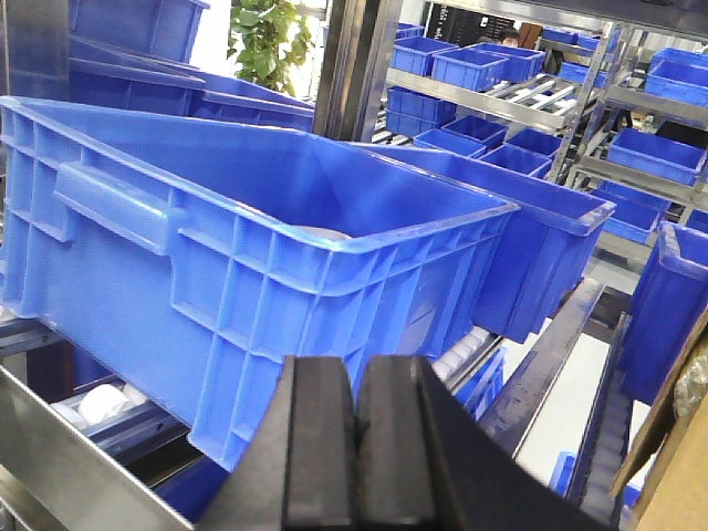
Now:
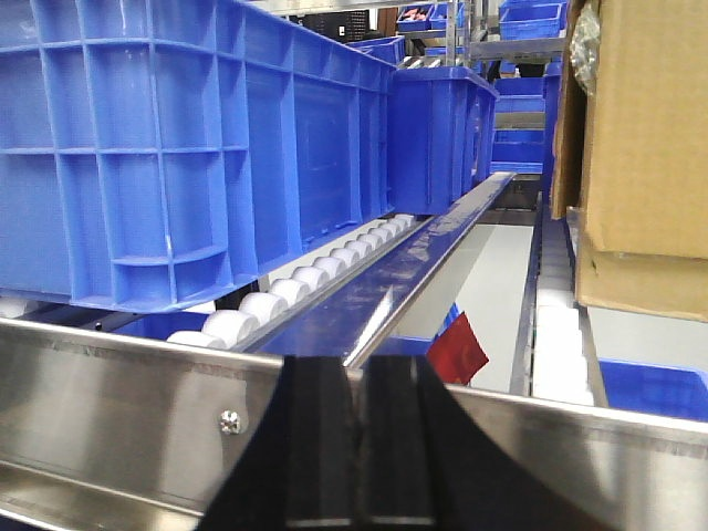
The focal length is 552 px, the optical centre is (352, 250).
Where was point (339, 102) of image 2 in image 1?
[453, 257]
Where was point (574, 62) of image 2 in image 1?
[676, 392]
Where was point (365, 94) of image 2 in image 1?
[481, 243]
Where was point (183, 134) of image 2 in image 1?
[317, 347]
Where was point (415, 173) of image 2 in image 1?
[504, 298]
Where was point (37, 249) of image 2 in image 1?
[174, 378]
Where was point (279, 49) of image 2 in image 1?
[415, 248]
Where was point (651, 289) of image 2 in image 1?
out of view
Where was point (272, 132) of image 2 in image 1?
[388, 313]
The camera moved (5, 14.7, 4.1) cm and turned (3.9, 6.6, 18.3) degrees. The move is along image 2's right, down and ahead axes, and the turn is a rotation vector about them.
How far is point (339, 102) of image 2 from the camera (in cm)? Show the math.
In image 1: (453, 257)
Lens distortion: small
Corrected for the turn = (453, 257) rotated by (-3.9, -6.6, -18.3) degrees = (393, 272)
Disparity in y = 272 - 102 = 170 px
Pixels from centre = 272 - 250 = 22 px
Depth = (focal length · move down - pixels from centre · move ahead) / disparity = (552 · 14.7 - 22 · 4.1) / 170 = (8114.4 - 90.2) / 170 = 8024.2 / 170 = 47.2 cm
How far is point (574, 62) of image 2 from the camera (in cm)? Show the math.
In image 1: (676, 392)
Lens distortion: small
Corrected for the turn = (676, 392) rotated by (-3.9, -6.6, -18.3) degrees = (632, 327)
Disparity in y = 327 - 62 = 265 px
Pixels from centre = 327 - 250 = 77 px
Depth = (focal length · move down - pixels from centre · move ahead) / disparity = (552 · 14.7 - 77 · 4.1) / 265 = (8114.4 - 315.7) / 265 = 7798.7 / 265 = 29.4 cm
